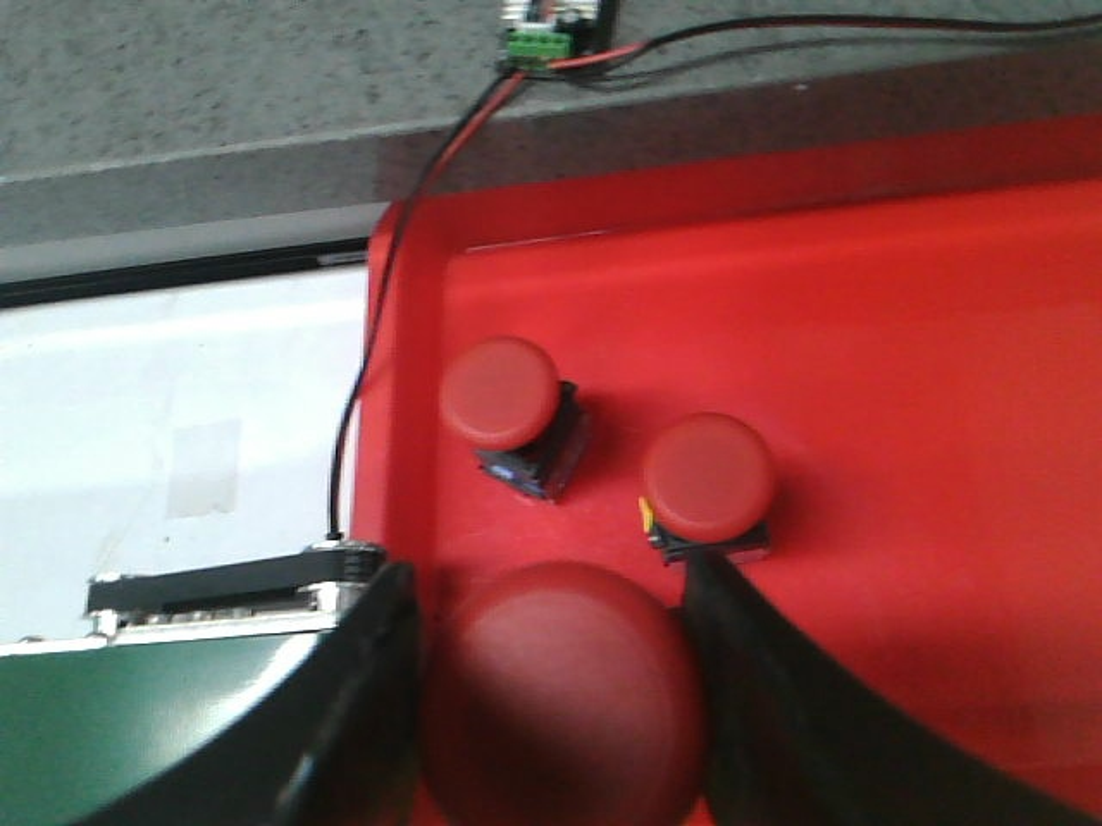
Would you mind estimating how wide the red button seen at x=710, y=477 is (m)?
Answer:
0.036
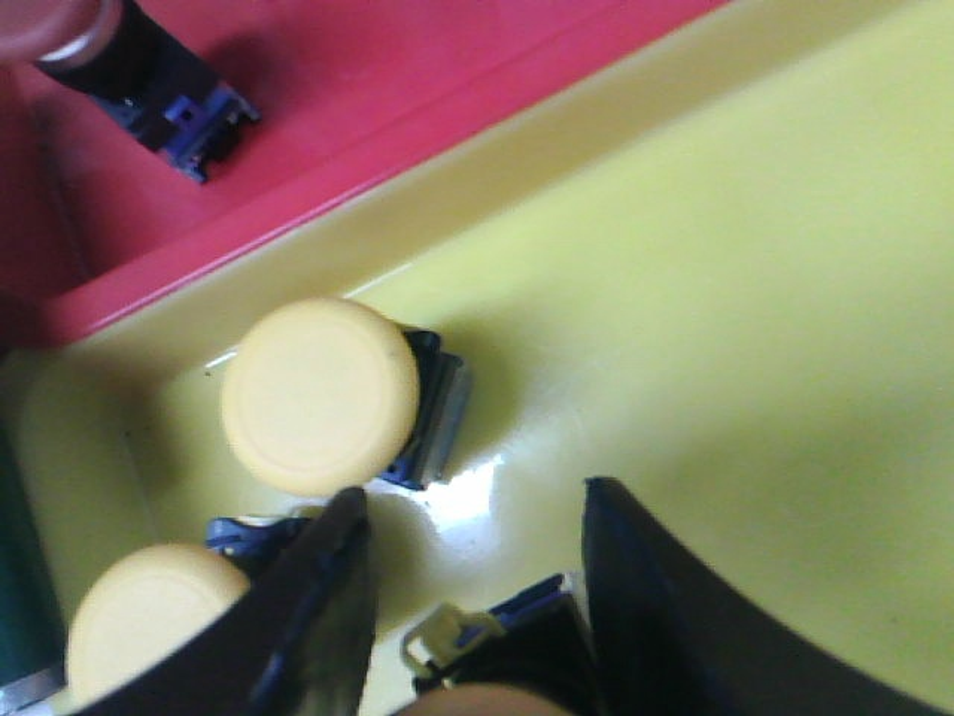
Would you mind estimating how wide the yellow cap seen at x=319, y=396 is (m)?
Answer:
0.038
